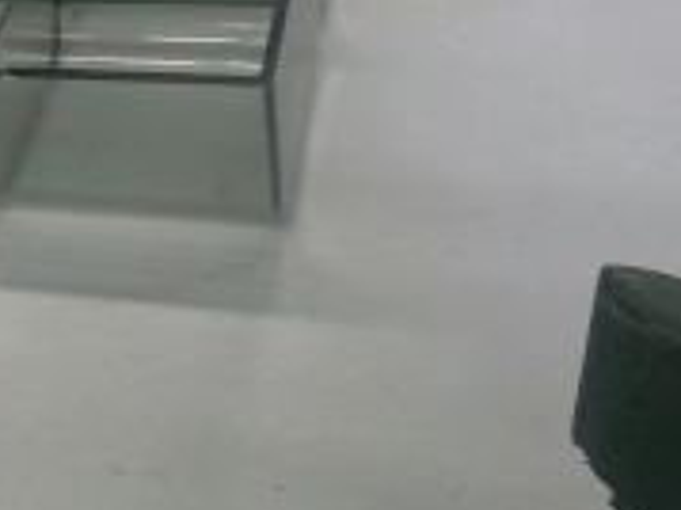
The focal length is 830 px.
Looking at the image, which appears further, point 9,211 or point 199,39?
point 199,39

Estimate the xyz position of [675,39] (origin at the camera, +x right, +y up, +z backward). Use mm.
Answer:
(71, 46, -197)

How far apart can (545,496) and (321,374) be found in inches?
1.62

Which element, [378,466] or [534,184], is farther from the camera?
[534,184]

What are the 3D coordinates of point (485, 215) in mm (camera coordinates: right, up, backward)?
(27, 7, -168)

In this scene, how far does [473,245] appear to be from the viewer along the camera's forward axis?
16.3cm

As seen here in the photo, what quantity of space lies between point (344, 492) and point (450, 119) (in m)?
0.086

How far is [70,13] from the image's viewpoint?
0.191 m

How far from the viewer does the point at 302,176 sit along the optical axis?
17.3cm

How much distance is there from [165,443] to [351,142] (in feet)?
0.250

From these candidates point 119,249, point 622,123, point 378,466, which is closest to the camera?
point 378,466

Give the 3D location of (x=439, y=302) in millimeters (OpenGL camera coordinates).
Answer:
(17, -9, -155)

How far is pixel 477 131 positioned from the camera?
0.593ft

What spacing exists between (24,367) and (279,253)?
53 millimetres

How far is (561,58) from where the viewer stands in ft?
0.635

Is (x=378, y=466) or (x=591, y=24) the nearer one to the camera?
(x=378, y=466)

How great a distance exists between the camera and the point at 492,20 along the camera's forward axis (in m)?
0.201

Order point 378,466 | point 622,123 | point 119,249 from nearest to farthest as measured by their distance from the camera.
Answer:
point 378,466, point 119,249, point 622,123

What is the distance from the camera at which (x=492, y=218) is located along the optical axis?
0.167 metres

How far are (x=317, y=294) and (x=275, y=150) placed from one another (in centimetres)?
3.2

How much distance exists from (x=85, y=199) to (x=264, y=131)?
42mm

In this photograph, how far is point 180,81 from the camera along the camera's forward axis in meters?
0.123

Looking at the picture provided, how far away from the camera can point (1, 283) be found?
0.156 m
